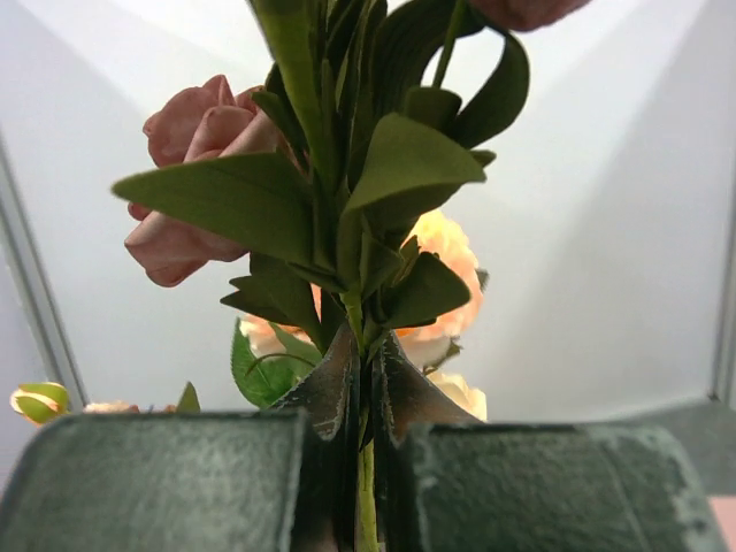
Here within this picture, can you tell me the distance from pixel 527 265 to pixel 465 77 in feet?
1.09

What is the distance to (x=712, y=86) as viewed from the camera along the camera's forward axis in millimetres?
773

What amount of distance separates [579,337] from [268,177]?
87.4 cm

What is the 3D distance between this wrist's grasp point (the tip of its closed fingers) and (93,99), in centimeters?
65.2

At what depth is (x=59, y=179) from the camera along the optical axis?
625mm

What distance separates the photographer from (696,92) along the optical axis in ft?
2.53

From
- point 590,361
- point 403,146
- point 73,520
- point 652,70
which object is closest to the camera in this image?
point 73,520

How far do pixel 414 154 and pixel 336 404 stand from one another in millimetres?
51

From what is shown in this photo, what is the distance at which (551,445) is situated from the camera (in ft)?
0.11

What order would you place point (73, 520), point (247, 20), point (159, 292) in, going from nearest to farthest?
point (73, 520) < point (247, 20) < point (159, 292)

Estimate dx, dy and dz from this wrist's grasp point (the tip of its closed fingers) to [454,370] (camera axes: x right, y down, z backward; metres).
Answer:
(0.149, 0.151, -0.674)

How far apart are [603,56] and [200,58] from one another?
24.70 inches

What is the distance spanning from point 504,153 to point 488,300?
0.25m

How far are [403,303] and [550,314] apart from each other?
781 mm

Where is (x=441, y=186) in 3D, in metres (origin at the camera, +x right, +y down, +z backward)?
(0.013, -0.018, -0.090)

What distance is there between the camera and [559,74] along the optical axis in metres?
0.72

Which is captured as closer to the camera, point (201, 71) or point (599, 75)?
point (201, 71)

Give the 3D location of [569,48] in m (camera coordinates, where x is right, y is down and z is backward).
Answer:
(0.314, -0.368, -0.715)

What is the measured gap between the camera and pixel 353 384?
95 millimetres

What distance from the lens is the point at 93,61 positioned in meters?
0.59

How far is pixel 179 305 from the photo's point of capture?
706 millimetres

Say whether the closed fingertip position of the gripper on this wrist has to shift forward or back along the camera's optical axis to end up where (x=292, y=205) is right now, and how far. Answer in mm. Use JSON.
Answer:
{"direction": "back", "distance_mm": 50}

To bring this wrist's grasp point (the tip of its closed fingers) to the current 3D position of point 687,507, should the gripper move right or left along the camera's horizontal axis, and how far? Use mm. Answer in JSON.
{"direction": "right", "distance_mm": 22}

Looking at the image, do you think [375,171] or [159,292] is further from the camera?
[159,292]

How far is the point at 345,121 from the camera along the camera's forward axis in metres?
0.10

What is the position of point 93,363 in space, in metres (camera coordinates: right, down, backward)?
(-0.443, 0.136, -0.703)

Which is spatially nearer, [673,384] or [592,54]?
[592,54]
